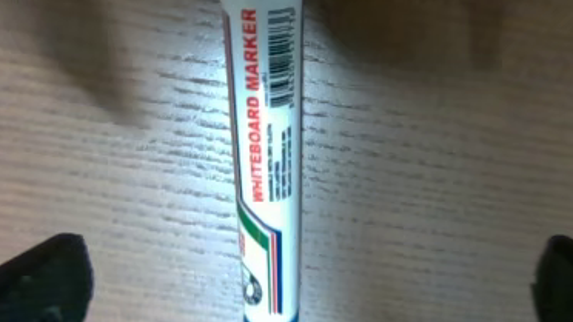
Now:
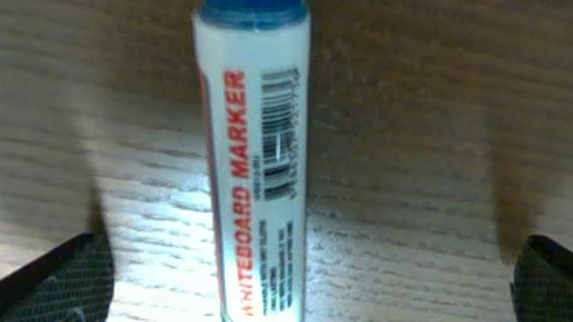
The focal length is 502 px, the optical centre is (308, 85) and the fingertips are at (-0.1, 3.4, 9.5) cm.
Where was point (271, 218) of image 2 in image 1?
[276, 122]
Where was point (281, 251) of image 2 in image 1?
[283, 149]
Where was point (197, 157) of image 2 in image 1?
[218, 84]
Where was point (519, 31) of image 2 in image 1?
out of view
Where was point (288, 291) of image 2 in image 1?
[288, 183]
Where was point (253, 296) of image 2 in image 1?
[262, 185]
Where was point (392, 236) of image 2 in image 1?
[368, 147]
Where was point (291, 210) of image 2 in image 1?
[290, 117]
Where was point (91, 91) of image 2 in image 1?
[136, 32]
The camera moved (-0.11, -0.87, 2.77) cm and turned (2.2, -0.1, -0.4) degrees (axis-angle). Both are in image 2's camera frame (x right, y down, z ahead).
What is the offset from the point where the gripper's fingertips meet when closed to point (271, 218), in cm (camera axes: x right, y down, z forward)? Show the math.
Match in image 1: (276, 122)
Lens distortion: small
With the camera's turn undone = (276, 122) rotated by (-2.2, 0.1, 0.4) degrees = (276, 141)
Shift in y = 141 - 218 = -77 px
Pixels from centre = 141 - 85 = 56 px
Depth = (focal length * move down - pixels from centre * move ahead) / shift = (502 * (-0.87) - 56 * 2.77) / (-77) = (-436.74 - 155.12) / (-77) = -591.86 / (-77) = 7.7 cm
Right of the camera = (x - centre x) * depth / focal length = (271 - 308) * 7.7 / 502 = -0.6 cm
Down from the camera = (y - centre y) * depth / focal length = (218 - 85) * 7.7 / 502 = 2.0 cm
From the fingertips = (right, down, depth) - fingertips = (-0.6, 2.0, 7.7) - (-0.1, 3.4, 9.5) = (-0.5, -1.4, -1.8) cm
Would closing now pinch that exact spot? no
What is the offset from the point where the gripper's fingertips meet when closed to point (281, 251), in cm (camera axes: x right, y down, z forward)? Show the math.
Match in image 1: (283, 149)
Lens distortion: small
With the camera's turn undone = (283, 149) rotated by (-2.2, 0.1, 0.4) degrees = (283, 169)
Shift in y = 169 - 251 = -82 px
Pixels from centre = 169 - 85 = 84 px
Depth = (focal length * move down - pixels from centre * move ahead) / shift = (502 * (-0.87) - 84 * 2.77) / (-82) = (-436.74 - 232.68) / (-82) = -669.42 / (-82) = 8.2 cm
Right of the camera = (x - centre x) * depth / focal length = (281 - 308) * 8.2 / 502 = -0.4 cm
Down from the camera = (y - centre y) * depth / focal length = (251 - 85) * 8.2 / 502 = 2.7 cm
From the fingertips = (right, down, depth) - fingertips = (-0.4, 2.7, 8.2) - (-0.1, 3.4, 9.5) = (-0.3, -0.7, -1.3) cm
Would closing now pinch that exact spot? maybe
